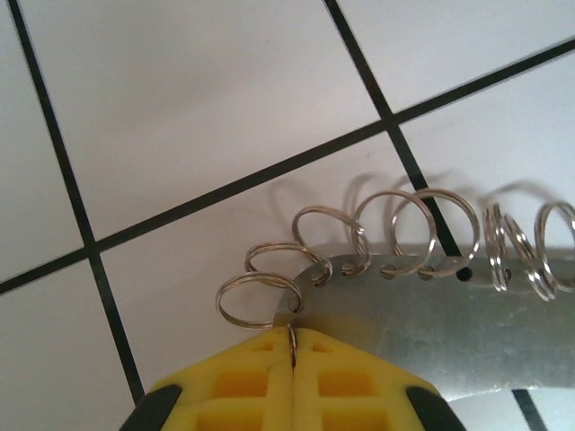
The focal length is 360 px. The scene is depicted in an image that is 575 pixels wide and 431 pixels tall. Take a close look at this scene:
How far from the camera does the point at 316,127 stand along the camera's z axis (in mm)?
107

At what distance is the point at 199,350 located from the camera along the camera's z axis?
103 millimetres

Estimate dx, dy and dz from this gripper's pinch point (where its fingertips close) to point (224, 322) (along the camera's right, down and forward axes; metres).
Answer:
(-0.019, -0.004, 0.009)

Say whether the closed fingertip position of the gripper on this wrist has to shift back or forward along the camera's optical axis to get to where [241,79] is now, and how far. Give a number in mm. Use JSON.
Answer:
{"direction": "forward", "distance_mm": 18}

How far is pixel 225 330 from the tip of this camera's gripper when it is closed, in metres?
0.021

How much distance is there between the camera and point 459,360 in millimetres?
95

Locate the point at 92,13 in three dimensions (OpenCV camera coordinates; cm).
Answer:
(-6.6, -7.0, 12.0)

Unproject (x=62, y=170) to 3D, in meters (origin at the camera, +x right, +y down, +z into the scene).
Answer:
(-0.072, -0.015, 0.114)

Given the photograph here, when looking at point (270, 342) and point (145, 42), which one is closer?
point (270, 342)

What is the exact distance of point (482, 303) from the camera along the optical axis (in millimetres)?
95

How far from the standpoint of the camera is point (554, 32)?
10.4 cm

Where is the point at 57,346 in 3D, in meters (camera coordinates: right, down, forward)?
(-0.069, 0.039, 0.107)

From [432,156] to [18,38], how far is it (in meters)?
0.144

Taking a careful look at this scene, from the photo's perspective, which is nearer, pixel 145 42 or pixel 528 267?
pixel 528 267

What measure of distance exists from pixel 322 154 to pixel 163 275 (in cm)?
6.0

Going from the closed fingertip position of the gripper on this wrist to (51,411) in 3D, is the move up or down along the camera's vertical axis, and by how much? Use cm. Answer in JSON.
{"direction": "down", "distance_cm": 2.4}

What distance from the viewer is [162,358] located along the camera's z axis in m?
0.103

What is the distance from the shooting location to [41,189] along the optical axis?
0.114 m

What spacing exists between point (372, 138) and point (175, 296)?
75 mm

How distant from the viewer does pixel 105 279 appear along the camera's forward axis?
10.8 cm

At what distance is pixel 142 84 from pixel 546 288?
0.133 meters

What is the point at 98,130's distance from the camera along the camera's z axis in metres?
0.115

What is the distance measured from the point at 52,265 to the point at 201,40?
0.086m

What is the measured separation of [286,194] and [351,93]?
37mm
